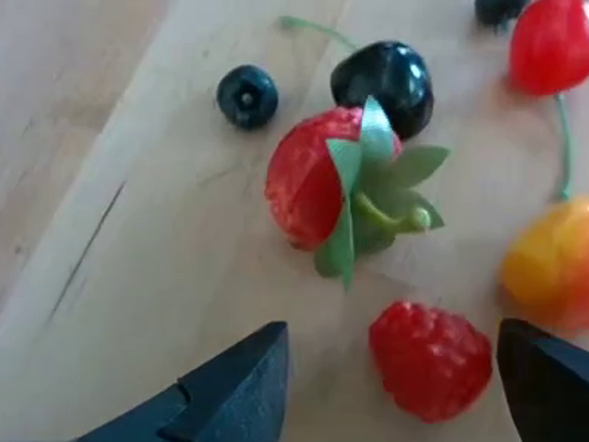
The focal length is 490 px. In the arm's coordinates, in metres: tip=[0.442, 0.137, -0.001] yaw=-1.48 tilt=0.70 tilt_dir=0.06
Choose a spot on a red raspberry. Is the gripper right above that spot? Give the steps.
Red raspberry: pixel (432, 361)
Where the gripper would land: (405, 346)
Gap right in the picture ~ 0.004 m
Gap up in the picture ~ -0.004 m
Picture right, in the arm's axes = (cos(yaw), sin(yaw)) = (cos(-1.48), sin(-1.48)) = (0.091, -0.996)
Picture up, in the arm's axes = (-sin(yaw), cos(yaw)) = (0.996, 0.091)
Move = gap right * picture right + gap up * picture up = 0.004 * (0.091, -0.996) + (-0.004) * (0.996, 0.091) = (-0.004, -0.004) m
Target = tip + move = (0.442, 0.137) + (-0.004, -0.004) = (0.438, 0.133) m
Length of the move = sqrt((-0.004)**2 + (-0.004)**2) = 0.006 m
Lined up (within 0.02 m)? 0.006 < 0.02, so yes
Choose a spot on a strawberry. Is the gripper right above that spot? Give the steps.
Strawberry: pixel (334, 177)
Where the gripper would land: (405, 346)
Gap right in the picture ~ -0.016 m
Gap up in the picture ~ 0.029 m
Picture right, in the arm's axes = (cos(yaw), sin(yaw)) = (cos(-1.48), sin(-1.48)) = (0.091, -0.996)
Picture up, in the arm's axes = (-sin(yaw), cos(yaw)) = (0.996, 0.091)
Move = gap right * picture right + gap up * picture up = -0.016 * (0.091, -0.996) + 0.029 * (0.996, 0.091) = (0.027, 0.019) m
Target = tip + move = (0.442, 0.137) + (0.027, 0.019) = (0.469, 0.156) m
Length of the move = sqrt(0.027**2 + 0.019**2) = 0.033 m
Lined up (within 0.02 m)? 0.033 >= 0.02, so no
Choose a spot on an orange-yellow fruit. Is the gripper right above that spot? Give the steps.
Orange-yellow fruit: pixel (573, 264)
Where the gripper would land: (405, 346)
Gap right in the picture ~ 0.031 m
Gap up in the picture ~ 0.013 m
Picture right, in the arm's axes = (cos(yaw), sin(yaw)) = (cos(-1.48), sin(-1.48)) = (0.091, -0.996)
Picture up, in the arm's axes = (-sin(yaw), cos(yaw)) = (0.996, 0.091)
Move = gap right * picture right + gap up * picture up = 0.031 * (0.091, -0.996) + 0.013 * (0.996, 0.091) = (0.016, -0.030) m
Target = tip + move = (0.442, 0.137) + (0.016, -0.030) = (0.458, 0.107) m
Length of the move = sqrt(0.016**2 + (-0.030)**2) = 0.034 m
Lined up (within 0.02 m)? 0.034 >= 0.02, so no
